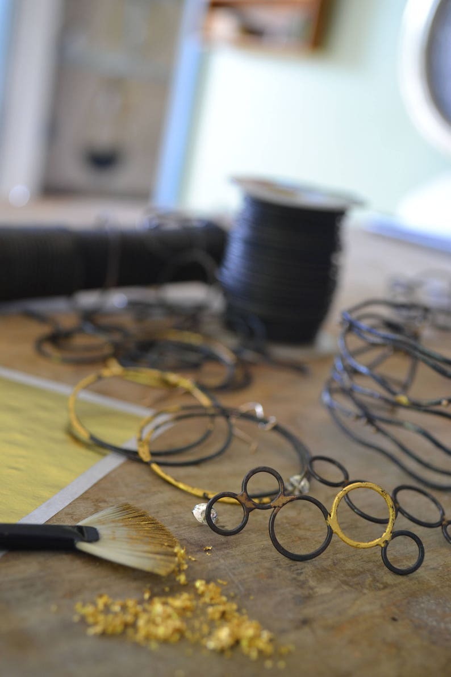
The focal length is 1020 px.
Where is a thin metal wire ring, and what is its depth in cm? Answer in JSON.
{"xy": [336, 523], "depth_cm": 35.6}
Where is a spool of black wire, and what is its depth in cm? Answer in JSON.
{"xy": [284, 257], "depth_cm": 56.7}
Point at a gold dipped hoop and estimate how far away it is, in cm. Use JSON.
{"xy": [135, 378], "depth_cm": 48.6}
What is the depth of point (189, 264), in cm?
65.6
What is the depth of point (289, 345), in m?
0.59
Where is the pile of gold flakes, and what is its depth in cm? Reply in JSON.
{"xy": [183, 622], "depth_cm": 32.2}
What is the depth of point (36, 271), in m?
0.56
